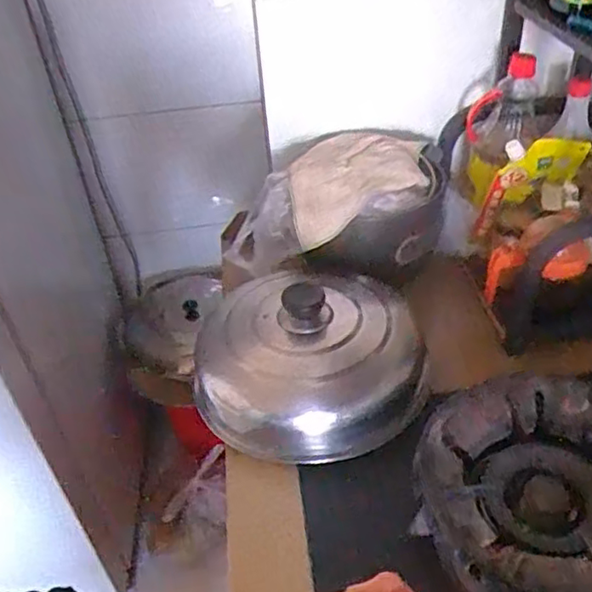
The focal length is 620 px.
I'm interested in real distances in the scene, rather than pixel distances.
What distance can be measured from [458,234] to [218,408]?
44.1 cm

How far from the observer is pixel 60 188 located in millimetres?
1302

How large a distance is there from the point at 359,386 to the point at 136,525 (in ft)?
2.90

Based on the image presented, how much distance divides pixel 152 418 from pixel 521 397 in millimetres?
905

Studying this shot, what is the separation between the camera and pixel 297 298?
731mm

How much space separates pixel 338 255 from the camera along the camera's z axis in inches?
33.31

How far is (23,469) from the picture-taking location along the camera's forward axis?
3.010ft

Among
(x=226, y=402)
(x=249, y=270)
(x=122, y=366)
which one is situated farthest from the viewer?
(x=122, y=366)

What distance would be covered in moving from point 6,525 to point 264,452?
48.6cm

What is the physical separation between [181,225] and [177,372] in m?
0.42

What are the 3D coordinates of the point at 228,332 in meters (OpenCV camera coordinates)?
(-0.092, 0.049, 0.838)

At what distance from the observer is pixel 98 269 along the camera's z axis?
4.596 ft

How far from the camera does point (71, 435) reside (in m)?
1.34

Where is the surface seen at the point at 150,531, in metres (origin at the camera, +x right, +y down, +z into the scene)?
(-0.315, 0.509, 1.334)

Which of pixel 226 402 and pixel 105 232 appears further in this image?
pixel 105 232

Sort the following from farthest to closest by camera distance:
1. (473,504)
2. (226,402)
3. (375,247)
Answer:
(375,247), (226,402), (473,504)

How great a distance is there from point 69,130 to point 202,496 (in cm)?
80.7

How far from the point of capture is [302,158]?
910 millimetres

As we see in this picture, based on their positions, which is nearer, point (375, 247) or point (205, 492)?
point (375, 247)

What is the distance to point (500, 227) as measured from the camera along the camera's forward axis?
864mm

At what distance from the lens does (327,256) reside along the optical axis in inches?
33.31

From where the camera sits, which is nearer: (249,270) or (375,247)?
(375,247)

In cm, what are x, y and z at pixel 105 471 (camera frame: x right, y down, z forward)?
(-41.6, 38.5, 135.1)
